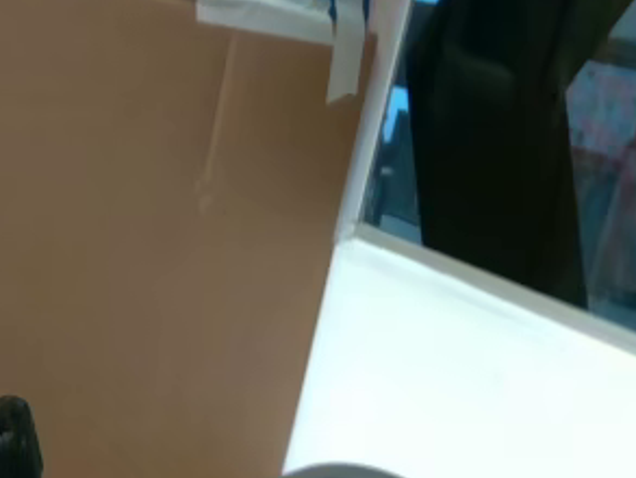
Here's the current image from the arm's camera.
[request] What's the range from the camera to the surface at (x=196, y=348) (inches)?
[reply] The camera is 29.4 inches from the surface at (x=196, y=348).
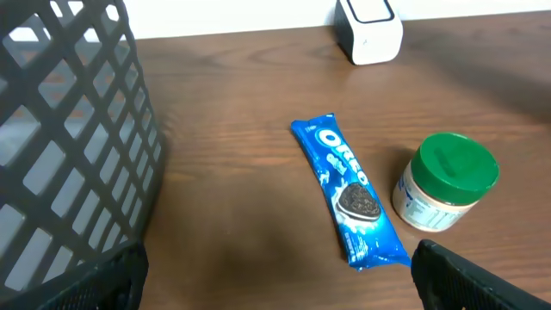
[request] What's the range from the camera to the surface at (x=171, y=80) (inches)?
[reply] The camera is 17.7 inches from the surface at (x=171, y=80).
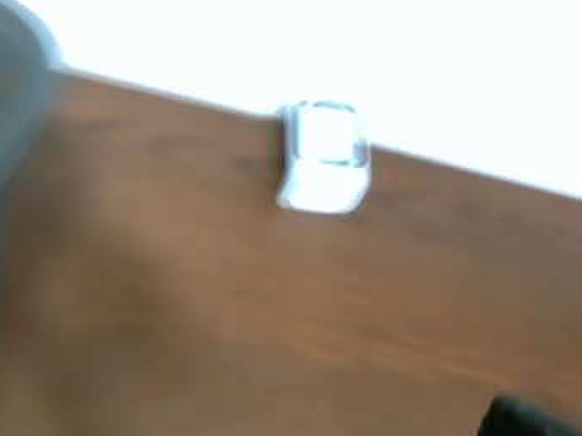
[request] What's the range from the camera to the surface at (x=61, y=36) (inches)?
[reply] The camera is 25.3 inches from the surface at (x=61, y=36).
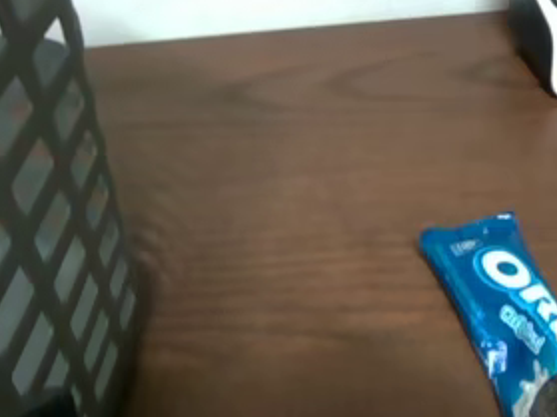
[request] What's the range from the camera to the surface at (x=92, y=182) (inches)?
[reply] The camera is 10.8 inches from the surface at (x=92, y=182).
